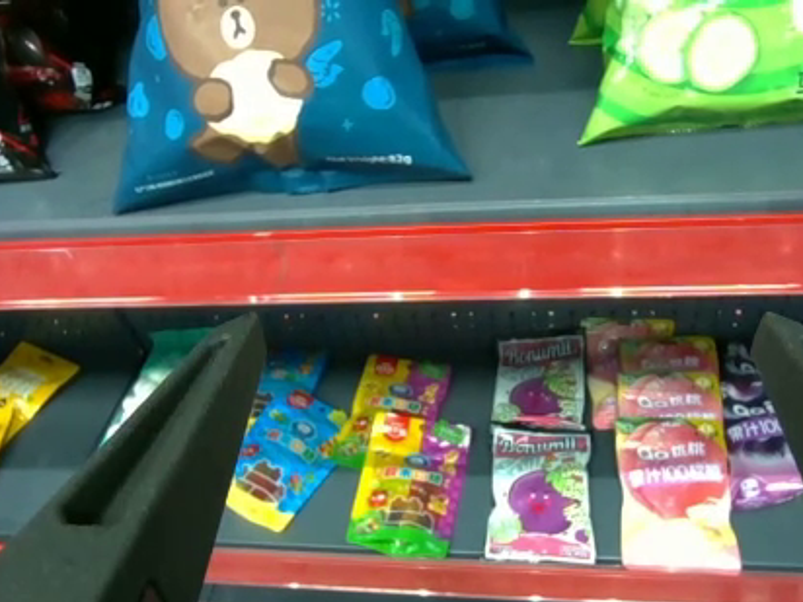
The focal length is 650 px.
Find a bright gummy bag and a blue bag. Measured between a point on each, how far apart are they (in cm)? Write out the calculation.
Bright gummy bag: at (720, 61), depth ≈ 34.5 cm
Blue bag: at (281, 106), depth ≈ 32.7 cm
Offset in the image plane ≈ 23.0 cm
Depth offset = 34.5 - 32.7 = 1.8 cm
Straight-line distance = √(offset in the image plane² + depth offset²) = √(23.0² + 1.8²) = 23.1 cm
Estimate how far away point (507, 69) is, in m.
0.461
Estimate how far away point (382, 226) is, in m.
0.346
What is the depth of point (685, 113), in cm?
36.1
